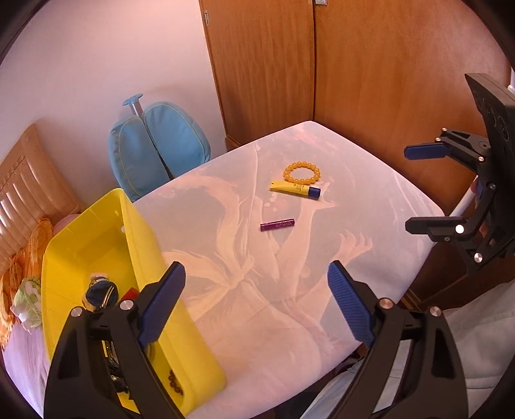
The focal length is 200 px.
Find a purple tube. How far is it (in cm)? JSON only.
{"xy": [283, 223], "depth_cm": 33.5}
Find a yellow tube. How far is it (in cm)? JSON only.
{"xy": [277, 185], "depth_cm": 38.9}
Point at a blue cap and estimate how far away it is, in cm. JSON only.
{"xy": [313, 192], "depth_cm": 36.2}
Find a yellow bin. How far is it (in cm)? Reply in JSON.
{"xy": [109, 239], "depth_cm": 31.8}
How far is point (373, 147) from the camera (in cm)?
46.4
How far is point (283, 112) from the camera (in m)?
0.682
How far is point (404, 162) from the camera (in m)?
0.397
